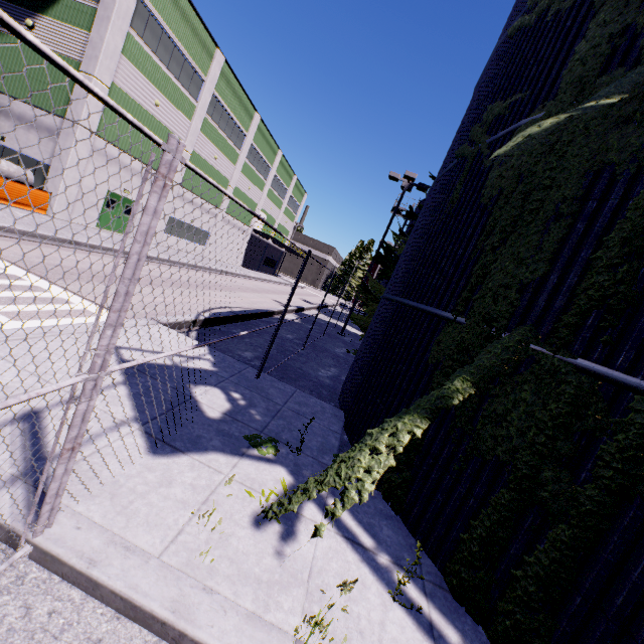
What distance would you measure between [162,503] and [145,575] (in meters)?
0.73

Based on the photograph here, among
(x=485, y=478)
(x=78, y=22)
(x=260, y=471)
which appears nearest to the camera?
(x=485, y=478)

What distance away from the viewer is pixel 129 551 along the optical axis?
8.29ft

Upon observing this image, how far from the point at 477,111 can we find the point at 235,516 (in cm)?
840

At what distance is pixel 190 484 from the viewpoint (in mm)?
3463

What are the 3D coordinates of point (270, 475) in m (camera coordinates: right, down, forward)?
(-0.67, 1.98, 4.15)

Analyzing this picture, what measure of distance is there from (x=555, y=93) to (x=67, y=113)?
22.0 m

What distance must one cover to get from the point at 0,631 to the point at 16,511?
0.77 m

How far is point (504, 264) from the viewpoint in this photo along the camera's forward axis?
160 inches

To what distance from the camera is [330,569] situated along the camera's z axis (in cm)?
317

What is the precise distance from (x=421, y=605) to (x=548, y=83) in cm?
685

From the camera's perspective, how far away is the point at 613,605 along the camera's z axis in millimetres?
2596

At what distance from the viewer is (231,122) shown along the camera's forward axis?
2888 centimetres

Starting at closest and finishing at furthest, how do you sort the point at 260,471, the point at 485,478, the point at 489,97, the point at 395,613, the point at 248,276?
the point at 395,613 < the point at 485,478 < the point at 260,471 < the point at 489,97 < the point at 248,276

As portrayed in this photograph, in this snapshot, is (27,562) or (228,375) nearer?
(27,562)

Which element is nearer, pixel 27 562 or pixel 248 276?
pixel 27 562

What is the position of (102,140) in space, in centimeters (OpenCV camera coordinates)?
(-1258, -1039, 1842)

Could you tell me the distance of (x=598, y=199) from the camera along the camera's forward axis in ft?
11.5

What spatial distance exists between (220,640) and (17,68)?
26.9 metres

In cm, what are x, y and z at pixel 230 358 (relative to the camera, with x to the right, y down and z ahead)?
(-216, 87, 763)

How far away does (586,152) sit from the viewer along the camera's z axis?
3.66 m

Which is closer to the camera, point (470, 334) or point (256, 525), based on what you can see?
point (256, 525)

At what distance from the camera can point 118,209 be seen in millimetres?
21609
